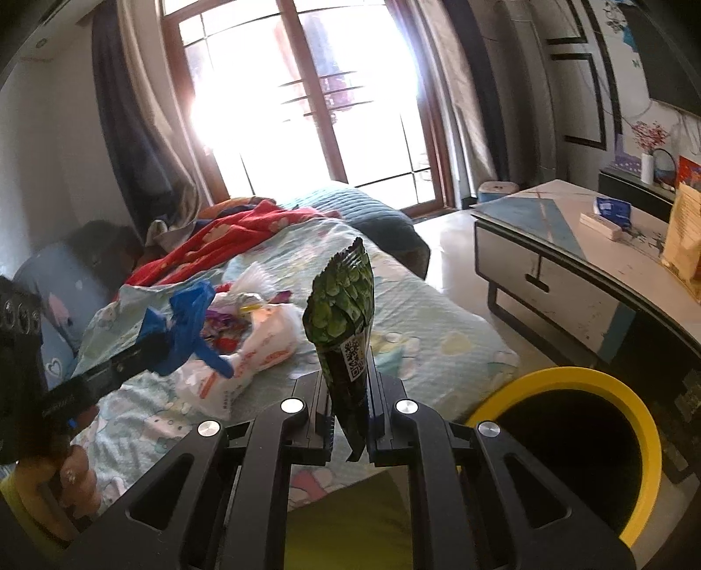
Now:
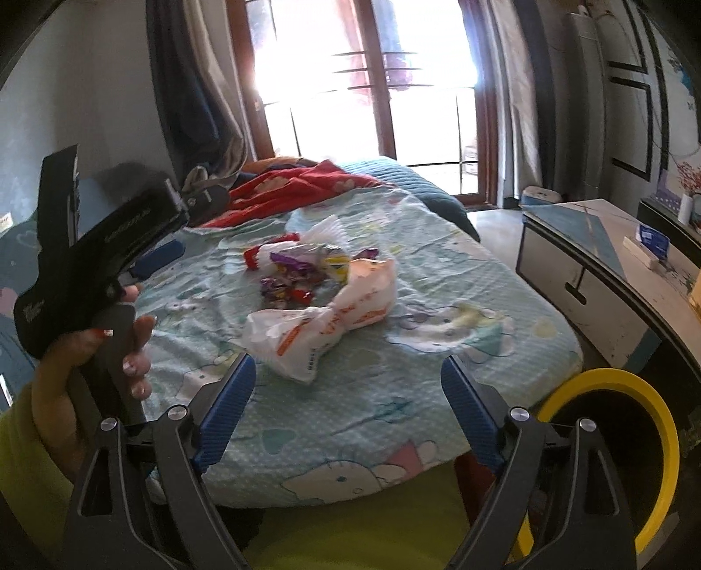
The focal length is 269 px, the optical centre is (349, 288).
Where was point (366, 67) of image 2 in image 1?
[305, 95]
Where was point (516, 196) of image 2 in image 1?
[473, 195]
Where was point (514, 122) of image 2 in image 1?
[459, 122]
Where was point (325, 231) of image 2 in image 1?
[250, 278]
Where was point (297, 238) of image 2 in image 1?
[227, 288]
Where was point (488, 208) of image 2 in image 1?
[448, 212]
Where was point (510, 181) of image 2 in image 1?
[465, 181]
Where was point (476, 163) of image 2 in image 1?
[429, 170]
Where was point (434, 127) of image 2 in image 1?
[381, 142]
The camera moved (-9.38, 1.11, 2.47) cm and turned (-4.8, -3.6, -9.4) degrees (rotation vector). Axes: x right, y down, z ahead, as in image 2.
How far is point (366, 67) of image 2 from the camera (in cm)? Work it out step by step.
Match in image 1: (305, 95)
Lens distortion: too large to triangulate
Depth by eye ≈ 132.2 cm
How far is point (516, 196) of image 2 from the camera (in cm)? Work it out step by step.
Match in image 1: (473, 195)
Lens distortion: too large to triangulate
Depth by eye ≈ 168.1 cm
